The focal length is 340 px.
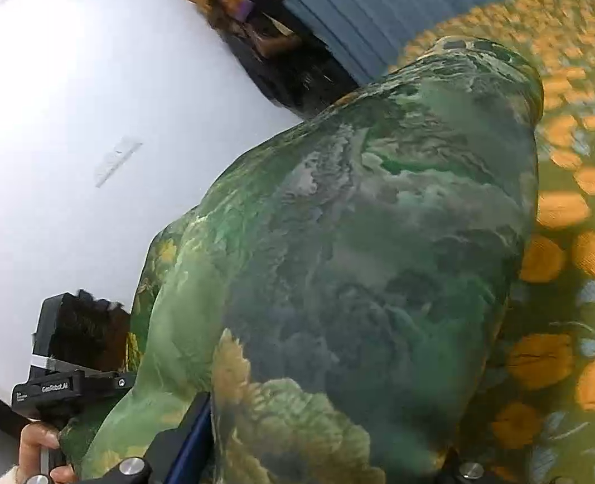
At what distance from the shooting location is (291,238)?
3.58 inches

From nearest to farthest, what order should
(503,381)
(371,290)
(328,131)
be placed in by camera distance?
(371,290), (328,131), (503,381)

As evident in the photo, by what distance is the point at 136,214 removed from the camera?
156.3cm

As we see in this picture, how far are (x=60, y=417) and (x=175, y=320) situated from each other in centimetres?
17.2

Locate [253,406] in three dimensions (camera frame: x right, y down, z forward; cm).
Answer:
(-1.1, 4.1, 7.8)

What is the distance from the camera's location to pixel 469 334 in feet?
0.234

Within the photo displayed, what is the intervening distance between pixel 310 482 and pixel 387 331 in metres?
0.041

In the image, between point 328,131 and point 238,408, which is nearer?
point 238,408

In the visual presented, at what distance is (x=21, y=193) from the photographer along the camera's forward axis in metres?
1.220

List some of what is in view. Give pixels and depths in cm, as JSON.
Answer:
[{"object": "folded green garment", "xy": [364, 268], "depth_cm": 8.0}]

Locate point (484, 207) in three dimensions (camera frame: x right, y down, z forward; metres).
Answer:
(0.050, -0.011, 0.082)

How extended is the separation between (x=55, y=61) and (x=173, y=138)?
2.898 ft

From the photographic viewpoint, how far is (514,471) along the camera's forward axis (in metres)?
0.096

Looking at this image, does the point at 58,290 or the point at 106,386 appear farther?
the point at 58,290

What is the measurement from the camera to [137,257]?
154.5 cm

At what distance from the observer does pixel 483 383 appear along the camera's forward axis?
137 millimetres

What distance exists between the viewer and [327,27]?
6.574 ft

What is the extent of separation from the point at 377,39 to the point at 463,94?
2260mm
